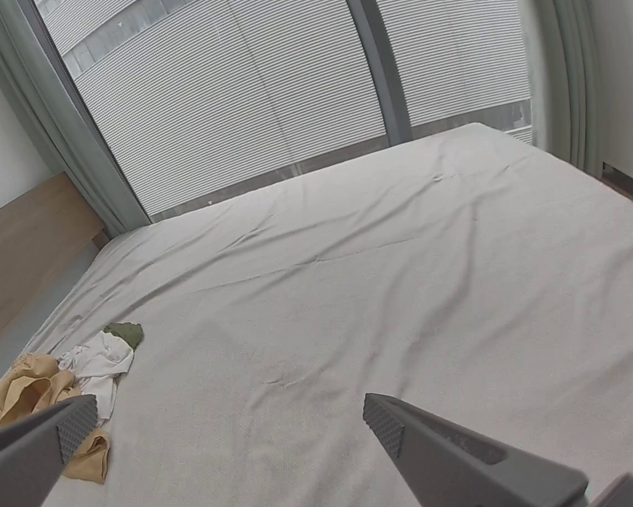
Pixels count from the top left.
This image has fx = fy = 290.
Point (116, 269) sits 983 mm from the camera.
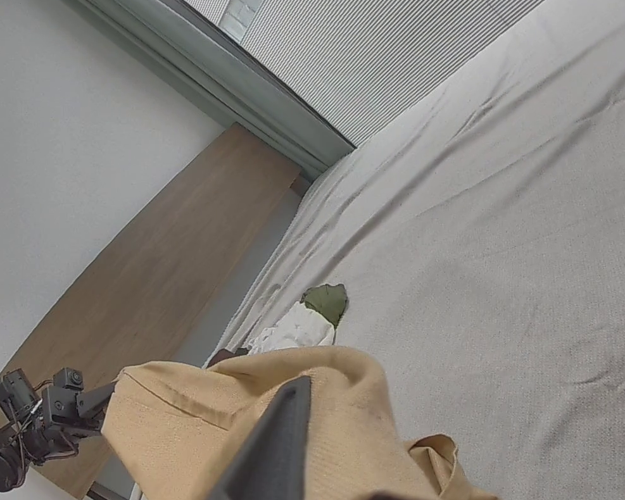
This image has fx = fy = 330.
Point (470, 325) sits 314 mm from the camera.
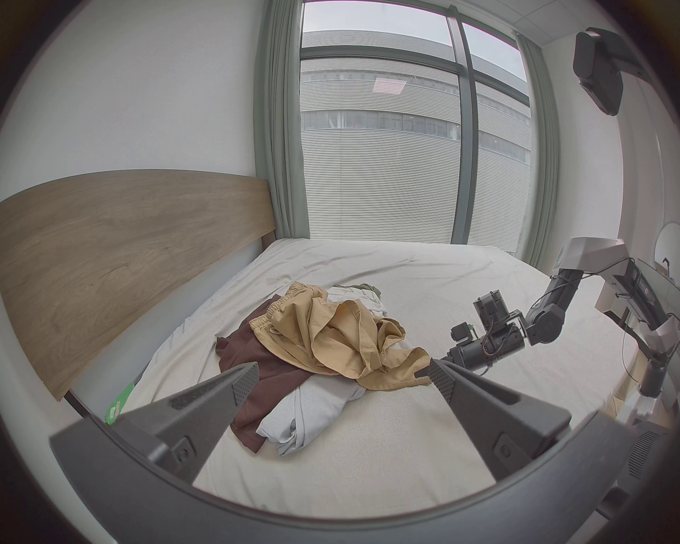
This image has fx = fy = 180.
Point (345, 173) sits 1345 mm from the camera.
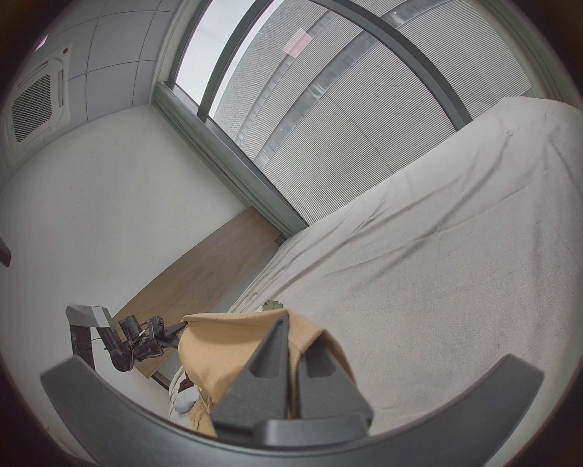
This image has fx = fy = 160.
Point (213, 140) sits 1208 mm from the camera.
